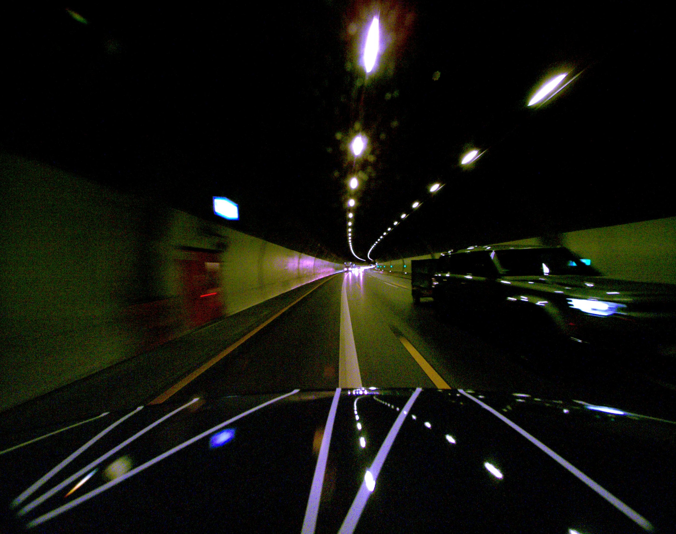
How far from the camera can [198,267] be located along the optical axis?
22.1 ft

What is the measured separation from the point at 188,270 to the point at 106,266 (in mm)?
2222

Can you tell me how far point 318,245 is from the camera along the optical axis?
2828cm

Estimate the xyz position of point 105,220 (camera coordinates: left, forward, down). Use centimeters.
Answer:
(392, 399, -82)

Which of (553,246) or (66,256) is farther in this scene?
(553,246)

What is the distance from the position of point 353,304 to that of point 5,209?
9.74 meters

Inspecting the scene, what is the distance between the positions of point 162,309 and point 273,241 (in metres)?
7.76

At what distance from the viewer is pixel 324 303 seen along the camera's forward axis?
11.1 meters

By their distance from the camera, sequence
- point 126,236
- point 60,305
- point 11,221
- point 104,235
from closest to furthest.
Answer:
1. point 11,221
2. point 60,305
3. point 104,235
4. point 126,236

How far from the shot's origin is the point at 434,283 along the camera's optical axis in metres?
6.66

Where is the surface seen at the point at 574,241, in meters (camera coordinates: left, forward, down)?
(-12.80, 12.94, -1.51)

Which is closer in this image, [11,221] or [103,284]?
[11,221]

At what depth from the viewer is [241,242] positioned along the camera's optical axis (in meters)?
9.21

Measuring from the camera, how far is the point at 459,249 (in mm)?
25708

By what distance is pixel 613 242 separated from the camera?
437 inches

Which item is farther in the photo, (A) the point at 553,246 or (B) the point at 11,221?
(A) the point at 553,246

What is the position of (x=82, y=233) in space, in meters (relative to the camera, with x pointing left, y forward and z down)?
(3.98, 3.68, -0.56)

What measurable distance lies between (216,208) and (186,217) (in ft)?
3.06

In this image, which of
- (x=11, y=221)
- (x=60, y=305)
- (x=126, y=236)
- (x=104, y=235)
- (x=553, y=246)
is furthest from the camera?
(x=553, y=246)

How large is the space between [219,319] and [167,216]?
3619mm

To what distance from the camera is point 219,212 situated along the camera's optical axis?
21.7ft

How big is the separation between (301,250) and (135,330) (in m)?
17.0

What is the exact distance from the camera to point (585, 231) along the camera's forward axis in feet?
39.9
